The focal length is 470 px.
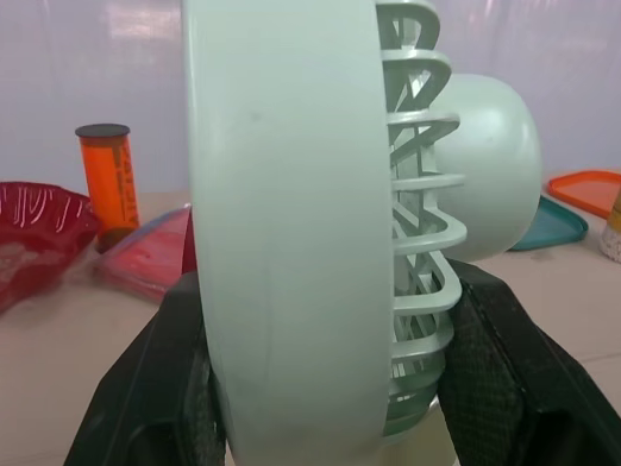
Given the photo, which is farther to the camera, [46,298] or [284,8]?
[46,298]

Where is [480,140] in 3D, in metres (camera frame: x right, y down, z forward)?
(0.037, -0.020, 0.104)

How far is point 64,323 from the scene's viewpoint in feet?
1.188

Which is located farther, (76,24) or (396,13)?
(76,24)

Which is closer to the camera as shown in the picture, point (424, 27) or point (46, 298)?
point (424, 27)

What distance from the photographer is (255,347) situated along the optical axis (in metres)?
0.060

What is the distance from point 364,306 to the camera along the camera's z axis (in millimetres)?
60

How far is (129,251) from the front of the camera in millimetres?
414

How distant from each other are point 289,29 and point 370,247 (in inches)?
1.18

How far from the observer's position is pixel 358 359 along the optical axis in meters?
0.061

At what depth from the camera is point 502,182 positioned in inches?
4.16

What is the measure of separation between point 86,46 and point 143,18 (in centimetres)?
8.5

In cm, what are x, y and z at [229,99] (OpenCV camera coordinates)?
(-1.0, -1.7, 5.8)

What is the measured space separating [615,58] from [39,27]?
92.0 centimetres

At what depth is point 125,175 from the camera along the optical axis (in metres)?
0.441

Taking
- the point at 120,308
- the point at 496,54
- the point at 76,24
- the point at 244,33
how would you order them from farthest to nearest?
the point at 496,54 > the point at 76,24 > the point at 120,308 > the point at 244,33

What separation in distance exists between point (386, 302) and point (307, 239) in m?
0.013

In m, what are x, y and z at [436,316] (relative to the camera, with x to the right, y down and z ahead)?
(0.021, 0.014, 0.077)

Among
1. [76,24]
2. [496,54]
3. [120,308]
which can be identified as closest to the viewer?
[120,308]

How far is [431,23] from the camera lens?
7.6cm

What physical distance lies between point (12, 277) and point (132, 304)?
92 millimetres

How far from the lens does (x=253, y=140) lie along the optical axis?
58 mm

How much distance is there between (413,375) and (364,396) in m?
0.017
